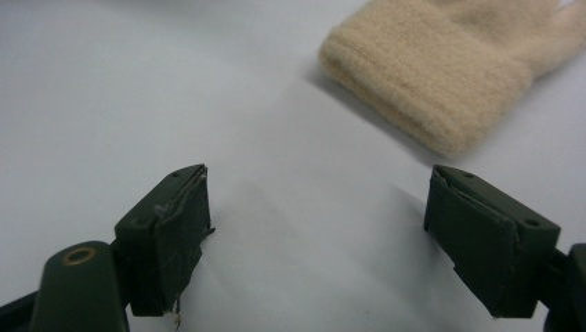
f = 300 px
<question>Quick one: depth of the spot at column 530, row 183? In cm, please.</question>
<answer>about 11.5 cm</answer>
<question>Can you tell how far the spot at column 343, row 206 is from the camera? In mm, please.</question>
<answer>about 109 mm</answer>
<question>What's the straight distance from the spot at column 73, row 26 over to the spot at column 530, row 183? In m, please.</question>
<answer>about 0.228 m</answer>
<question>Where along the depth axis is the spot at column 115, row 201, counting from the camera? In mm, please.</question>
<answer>about 110 mm</answer>
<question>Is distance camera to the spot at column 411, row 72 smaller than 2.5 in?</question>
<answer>no</answer>
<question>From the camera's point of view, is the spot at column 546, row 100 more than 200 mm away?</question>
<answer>no</answer>
